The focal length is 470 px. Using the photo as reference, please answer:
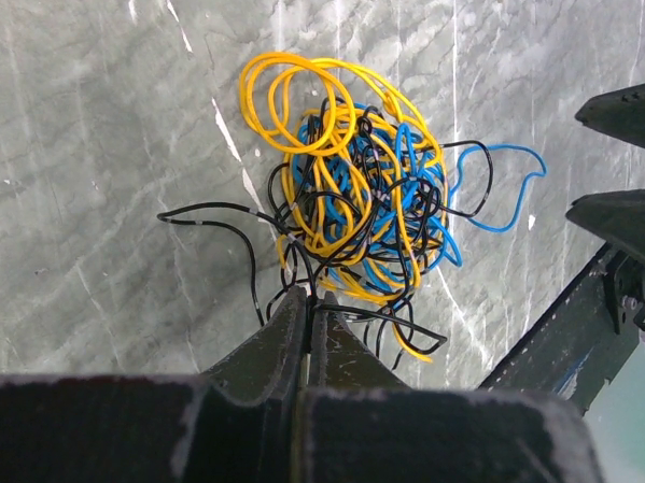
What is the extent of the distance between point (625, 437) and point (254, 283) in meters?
0.458

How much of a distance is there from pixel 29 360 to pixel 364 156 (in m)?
0.132

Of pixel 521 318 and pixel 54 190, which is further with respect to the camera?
pixel 521 318

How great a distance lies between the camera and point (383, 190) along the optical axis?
0.180 meters

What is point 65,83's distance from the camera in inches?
5.54

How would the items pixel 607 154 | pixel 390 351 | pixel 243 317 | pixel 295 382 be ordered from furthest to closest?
pixel 607 154 → pixel 390 351 → pixel 243 317 → pixel 295 382

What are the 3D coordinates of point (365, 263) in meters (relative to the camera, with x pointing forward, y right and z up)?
(0.203, 0.019, -0.009)

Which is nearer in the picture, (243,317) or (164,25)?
(164,25)

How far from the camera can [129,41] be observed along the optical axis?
0.149 meters

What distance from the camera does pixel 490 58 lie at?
25.5 centimetres

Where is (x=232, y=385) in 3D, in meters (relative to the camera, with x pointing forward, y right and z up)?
(0.075, -0.014, -0.023)

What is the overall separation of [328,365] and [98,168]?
0.107 metres

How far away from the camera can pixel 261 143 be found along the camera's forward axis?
181 mm

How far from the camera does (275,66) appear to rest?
0.591 ft

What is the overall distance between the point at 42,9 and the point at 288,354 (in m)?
0.123

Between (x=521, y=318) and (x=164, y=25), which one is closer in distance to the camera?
(x=164, y=25)

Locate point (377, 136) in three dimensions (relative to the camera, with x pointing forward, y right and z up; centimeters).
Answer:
(18.0, 2.1, 4.1)

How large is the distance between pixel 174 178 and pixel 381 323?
12.3 cm

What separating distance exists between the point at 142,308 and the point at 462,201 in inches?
6.91

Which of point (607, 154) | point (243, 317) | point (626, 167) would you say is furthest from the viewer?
point (626, 167)

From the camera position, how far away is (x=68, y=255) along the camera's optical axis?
0.483ft

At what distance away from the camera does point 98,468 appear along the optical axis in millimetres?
31

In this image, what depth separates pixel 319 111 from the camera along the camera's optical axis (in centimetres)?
19.4
